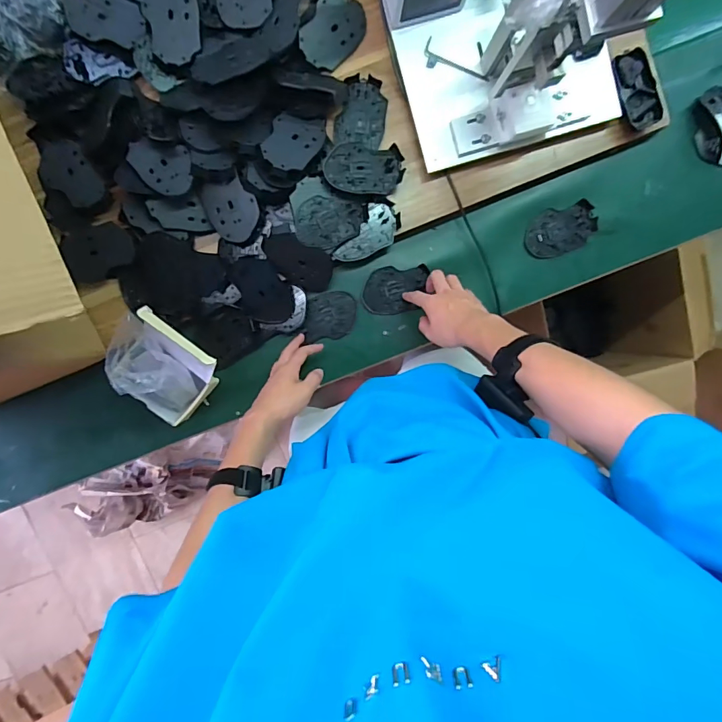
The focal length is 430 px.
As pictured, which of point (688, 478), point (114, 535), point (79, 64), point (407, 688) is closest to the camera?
point (407, 688)

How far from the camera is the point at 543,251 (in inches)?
28.69

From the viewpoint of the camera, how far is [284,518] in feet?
1.108

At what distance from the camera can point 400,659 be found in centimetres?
21.4

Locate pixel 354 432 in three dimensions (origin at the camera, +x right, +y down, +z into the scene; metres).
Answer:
(-0.008, 0.079, 0.471)

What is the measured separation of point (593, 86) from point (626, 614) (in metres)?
0.728

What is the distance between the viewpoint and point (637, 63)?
26.39 inches

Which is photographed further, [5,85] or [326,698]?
[5,85]

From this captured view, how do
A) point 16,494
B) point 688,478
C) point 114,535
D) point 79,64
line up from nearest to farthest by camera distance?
point 688,478
point 79,64
point 16,494
point 114,535

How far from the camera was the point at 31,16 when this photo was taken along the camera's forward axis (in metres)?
0.623

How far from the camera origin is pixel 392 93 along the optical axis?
2.215ft

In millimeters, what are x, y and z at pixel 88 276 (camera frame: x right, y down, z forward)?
(-423, -130, 666)

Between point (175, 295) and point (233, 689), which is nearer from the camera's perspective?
point (233, 689)

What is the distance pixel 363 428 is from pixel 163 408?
1.221 feet

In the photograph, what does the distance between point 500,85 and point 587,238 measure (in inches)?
10.83

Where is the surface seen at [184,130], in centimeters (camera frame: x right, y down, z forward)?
(-24.9, -32.2, 61.5)

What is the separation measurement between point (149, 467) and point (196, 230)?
0.949m

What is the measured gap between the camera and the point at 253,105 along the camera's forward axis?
627mm

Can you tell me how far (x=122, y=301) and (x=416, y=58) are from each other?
578 mm

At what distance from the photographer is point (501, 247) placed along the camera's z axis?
0.719 meters

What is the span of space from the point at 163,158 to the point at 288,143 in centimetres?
17.9

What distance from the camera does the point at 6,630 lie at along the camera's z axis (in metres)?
1.478

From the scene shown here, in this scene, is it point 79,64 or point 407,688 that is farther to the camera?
point 79,64
